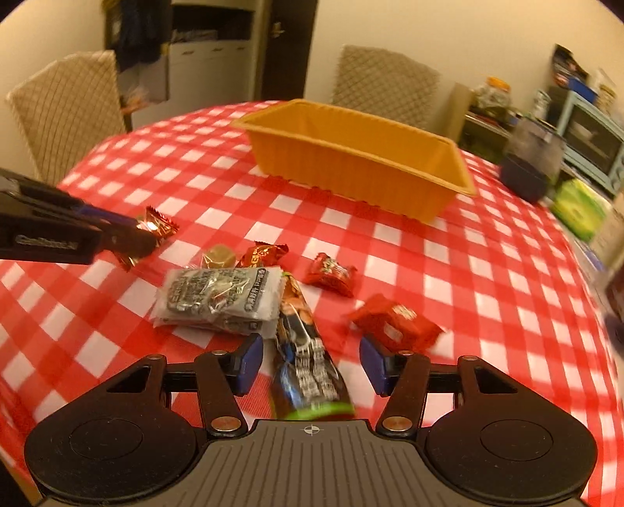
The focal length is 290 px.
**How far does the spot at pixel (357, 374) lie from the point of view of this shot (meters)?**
Approximately 0.177 meters.

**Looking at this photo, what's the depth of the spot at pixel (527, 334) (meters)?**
0.217 meters or so.

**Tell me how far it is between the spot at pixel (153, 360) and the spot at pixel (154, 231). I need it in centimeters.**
Around 13.7 centimeters, point to point.

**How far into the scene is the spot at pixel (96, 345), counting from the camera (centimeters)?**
That's 15.8 centimeters.

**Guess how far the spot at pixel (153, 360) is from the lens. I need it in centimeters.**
The spot at pixel (153, 360) sits about 8.1 centimeters away.

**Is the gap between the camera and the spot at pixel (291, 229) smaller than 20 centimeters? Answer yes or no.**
No.

